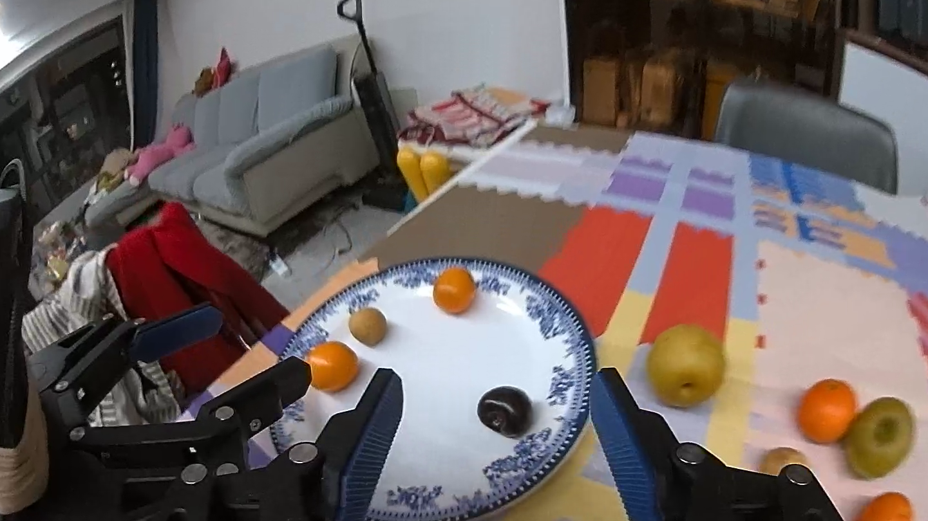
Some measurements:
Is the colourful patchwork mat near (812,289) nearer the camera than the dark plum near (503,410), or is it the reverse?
The dark plum, by the look of it.

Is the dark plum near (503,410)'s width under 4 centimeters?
Yes.

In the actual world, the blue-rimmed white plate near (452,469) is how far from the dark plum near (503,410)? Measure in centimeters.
I'd say 4.4 centimeters.

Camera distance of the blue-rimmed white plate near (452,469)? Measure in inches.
Roughly 7.6 inches.

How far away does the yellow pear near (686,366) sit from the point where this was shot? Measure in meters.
Somewhere near 0.193 meters.

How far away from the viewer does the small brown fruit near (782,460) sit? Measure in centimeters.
Depth: 15.2 centimeters.

